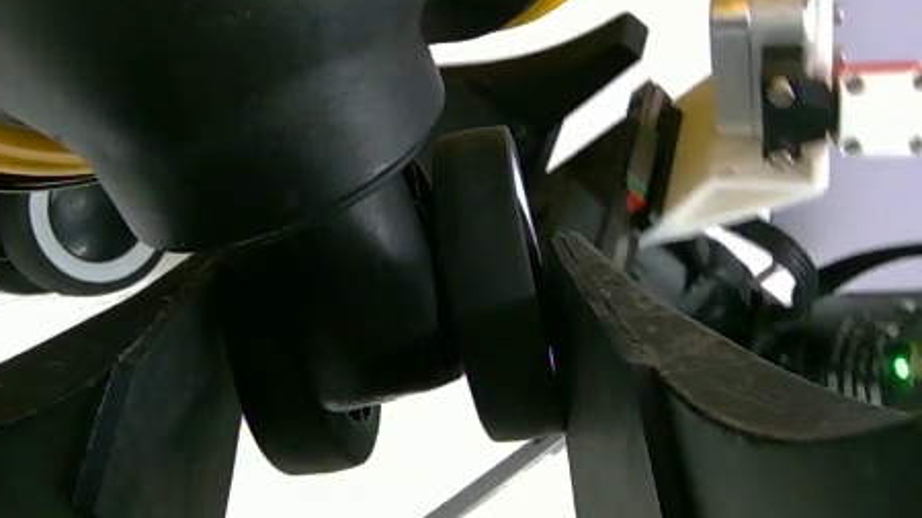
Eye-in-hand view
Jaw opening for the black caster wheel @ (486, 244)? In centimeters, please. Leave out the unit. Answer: 1.5
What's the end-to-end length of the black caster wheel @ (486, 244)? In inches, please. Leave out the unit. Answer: 1.9
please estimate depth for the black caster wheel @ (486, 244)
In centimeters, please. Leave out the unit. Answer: 12.3
